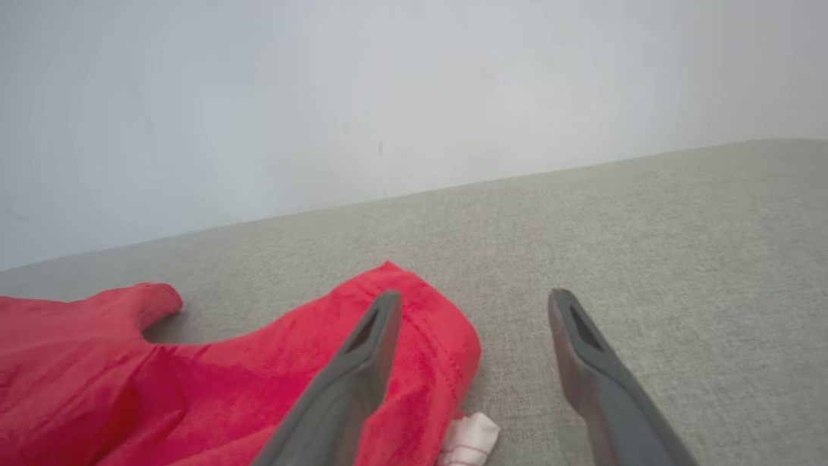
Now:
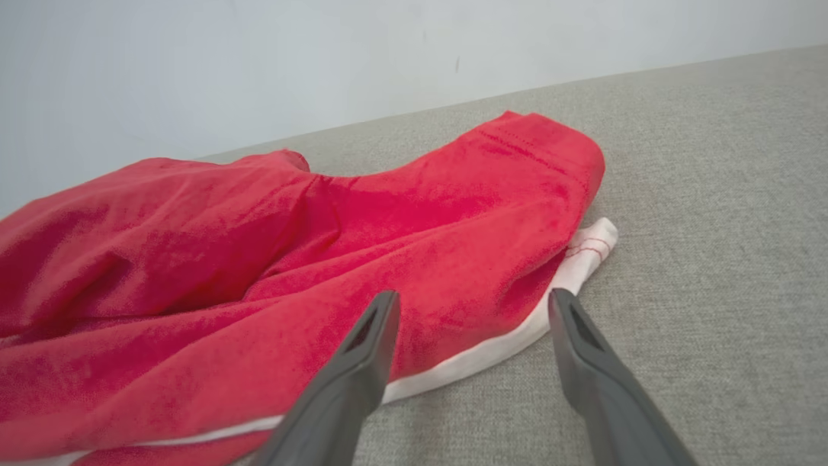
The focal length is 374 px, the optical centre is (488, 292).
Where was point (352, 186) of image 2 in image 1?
[199, 357]
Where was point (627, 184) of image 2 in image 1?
[520, 337]
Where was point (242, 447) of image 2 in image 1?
out of view
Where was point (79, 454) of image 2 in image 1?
out of view
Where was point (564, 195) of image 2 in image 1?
[438, 380]
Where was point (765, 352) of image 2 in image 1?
out of view
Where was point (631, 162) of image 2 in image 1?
[528, 303]
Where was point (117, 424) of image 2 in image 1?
out of view
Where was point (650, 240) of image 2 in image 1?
[539, 422]
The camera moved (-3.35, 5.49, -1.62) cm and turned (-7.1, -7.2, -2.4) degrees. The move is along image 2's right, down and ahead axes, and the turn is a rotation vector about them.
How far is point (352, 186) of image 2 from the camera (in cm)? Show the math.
Match in image 1: (199, 357)
Lens distortion: small
Without the rotation = (199, 357) rotated by (7.1, 7.2, 2.4) degrees = (269, 297)
Disparity in y = 297 − 186 = 111 px
Pixels from centre = 297 − 292 = 5 px
Depth = (focal length × move down − pixels from centre × move ahead) / disparity = (374 × 5.49 − 5 × (-1.62)) / 111 = (2053.26 − (-8.1)) / 111 = 2061.36 / 111 = 18.6 cm
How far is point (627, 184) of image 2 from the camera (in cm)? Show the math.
Match in image 1: (520, 337)
Lens distortion: small
Without the rotation = (520, 337) rotated by (7.1, 7.2, 2.4) degrees = (567, 293)
Disparity in y = 293 − 184 = 109 px
Pixels from centre = 293 − 292 = 1 px
Depth = (focal length × move down − pixels from centre × move ahead) / disparity = (374 × 5.49 − 1 × (-1.62)) / 109 = (2053.26 − (-1.62)) / 109 = 2054.88 / 109 = 18.9 cm
